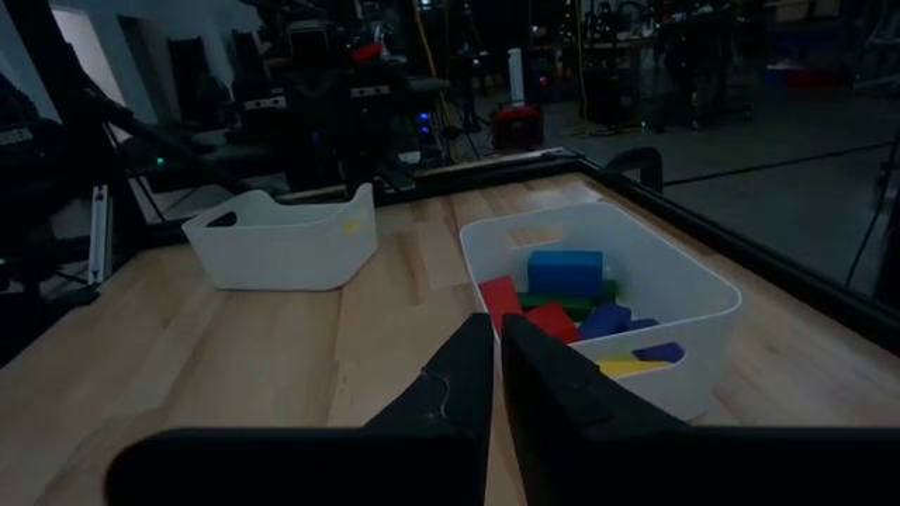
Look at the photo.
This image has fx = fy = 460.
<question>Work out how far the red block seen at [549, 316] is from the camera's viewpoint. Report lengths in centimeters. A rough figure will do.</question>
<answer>34 cm.</answer>
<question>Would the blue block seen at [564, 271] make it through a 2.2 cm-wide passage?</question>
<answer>no</answer>
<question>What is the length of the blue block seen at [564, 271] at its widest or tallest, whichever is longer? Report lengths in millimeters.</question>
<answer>It's 61 mm long.</answer>
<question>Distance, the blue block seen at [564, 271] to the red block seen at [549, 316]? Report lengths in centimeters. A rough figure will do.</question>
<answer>It comes to 6 cm.</answer>
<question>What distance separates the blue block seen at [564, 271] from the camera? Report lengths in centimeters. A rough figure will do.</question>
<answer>Maybe 38 cm.</answer>
